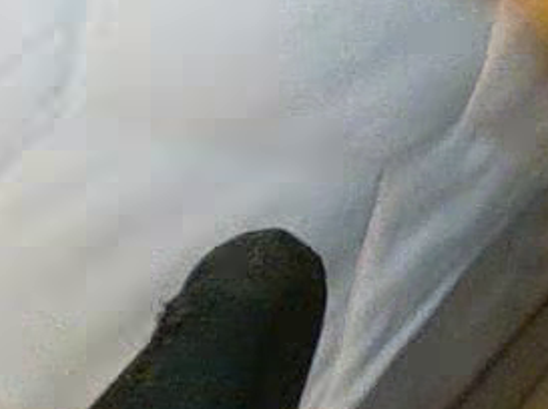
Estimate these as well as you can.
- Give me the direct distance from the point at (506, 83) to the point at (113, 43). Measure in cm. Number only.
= 12.2
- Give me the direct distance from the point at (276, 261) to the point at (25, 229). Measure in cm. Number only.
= 14.2
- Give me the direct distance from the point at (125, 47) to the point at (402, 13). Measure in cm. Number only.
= 8.0
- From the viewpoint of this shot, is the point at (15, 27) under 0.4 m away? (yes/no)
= Yes
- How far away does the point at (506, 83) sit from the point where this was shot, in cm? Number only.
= 26.1
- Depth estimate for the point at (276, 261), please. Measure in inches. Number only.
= 3.8
